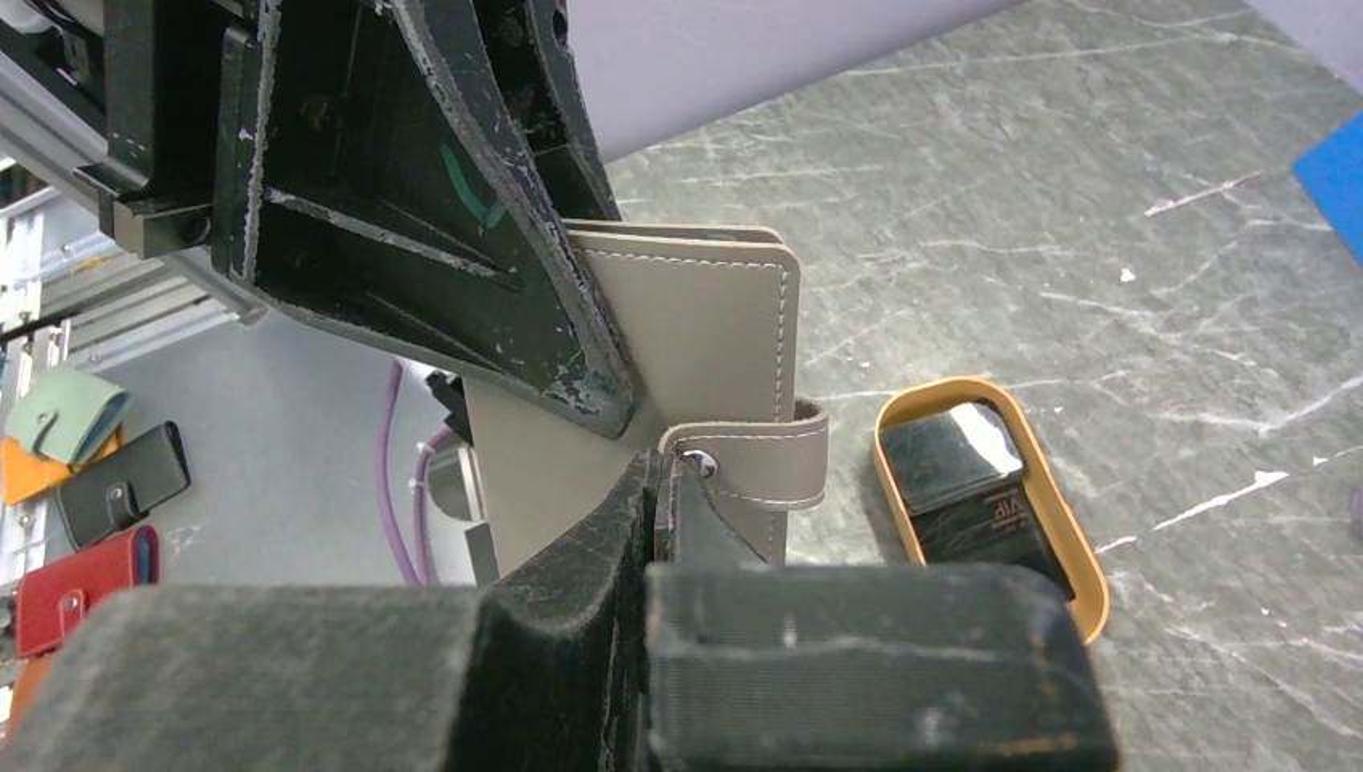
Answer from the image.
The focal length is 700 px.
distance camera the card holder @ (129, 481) Somewhere near 60.8 cm.
